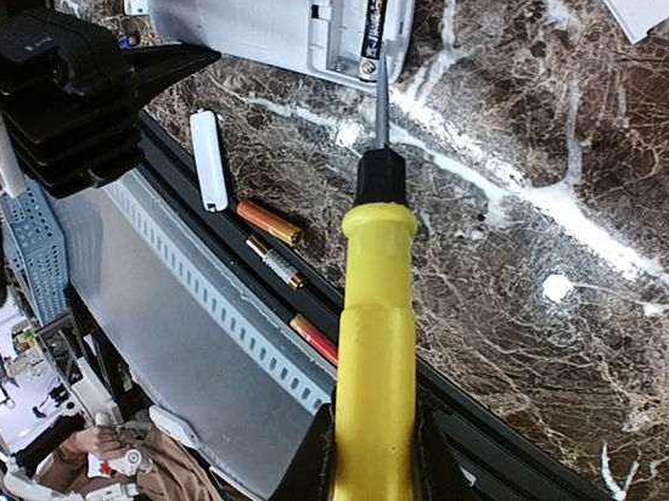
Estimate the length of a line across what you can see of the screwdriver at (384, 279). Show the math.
Real size ≈ 1.4 cm
Endpoints: (347, 278), (410, 280)
Size in pixels = √((410 - 347)² + (280 - 278)²) = 63 px
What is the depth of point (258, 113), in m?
0.21
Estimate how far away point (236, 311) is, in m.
0.29
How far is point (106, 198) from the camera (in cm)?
36.4
